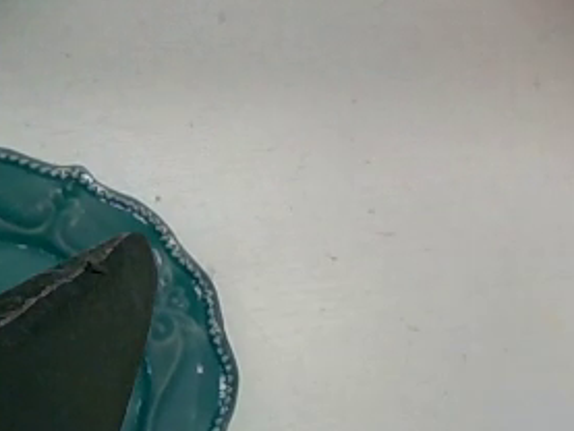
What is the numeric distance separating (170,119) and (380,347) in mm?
159

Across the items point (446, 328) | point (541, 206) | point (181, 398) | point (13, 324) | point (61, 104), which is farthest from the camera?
point (541, 206)

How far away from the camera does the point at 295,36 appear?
18.67 inches

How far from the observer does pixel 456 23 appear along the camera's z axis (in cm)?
52.2

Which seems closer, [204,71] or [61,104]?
[61,104]

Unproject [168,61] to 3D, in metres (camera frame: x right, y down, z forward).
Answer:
(-0.062, -0.083, 0.441)

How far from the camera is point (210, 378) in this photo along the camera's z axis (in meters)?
0.37

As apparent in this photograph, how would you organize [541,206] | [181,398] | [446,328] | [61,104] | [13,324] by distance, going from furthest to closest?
[541,206] → [446,328] → [61,104] → [181,398] → [13,324]

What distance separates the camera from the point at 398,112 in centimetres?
48.1

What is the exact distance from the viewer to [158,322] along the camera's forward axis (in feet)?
1.23

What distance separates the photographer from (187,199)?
0.42m

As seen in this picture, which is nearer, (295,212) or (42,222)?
(42,222)

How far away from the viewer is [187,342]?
0.37 meters

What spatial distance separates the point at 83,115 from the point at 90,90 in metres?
0.01

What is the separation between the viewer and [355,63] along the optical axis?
0.48 meters

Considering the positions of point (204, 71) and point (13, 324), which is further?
point (204, 71)

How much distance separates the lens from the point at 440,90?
498 millimetres

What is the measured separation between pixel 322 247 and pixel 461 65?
16.6cm

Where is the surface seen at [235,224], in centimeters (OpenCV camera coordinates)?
(-2.5, 0.4, 42.0)

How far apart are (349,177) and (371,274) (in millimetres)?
56

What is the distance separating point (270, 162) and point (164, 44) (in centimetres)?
8.5

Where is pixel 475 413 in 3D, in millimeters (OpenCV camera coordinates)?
(100, 104, 426)

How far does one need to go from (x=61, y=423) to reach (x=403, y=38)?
0.42 m
